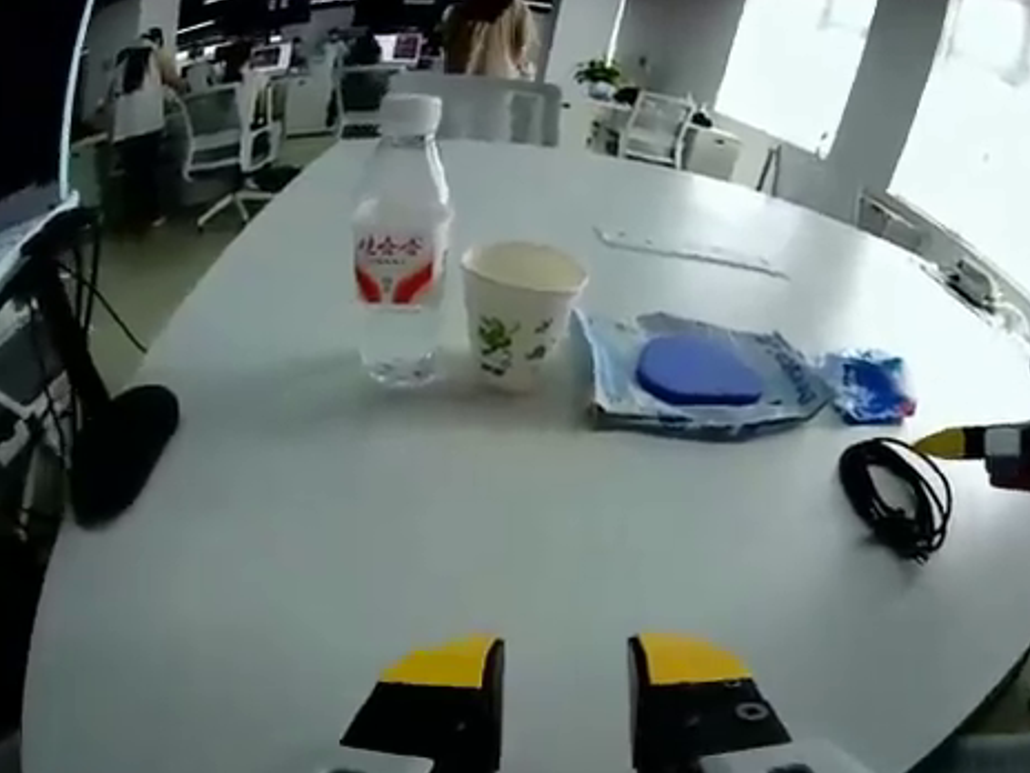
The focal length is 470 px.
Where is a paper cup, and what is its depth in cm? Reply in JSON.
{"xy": [520, 287], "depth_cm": 23.8}
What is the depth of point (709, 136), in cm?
281.7
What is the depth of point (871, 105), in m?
2.00
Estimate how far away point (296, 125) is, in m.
3.26
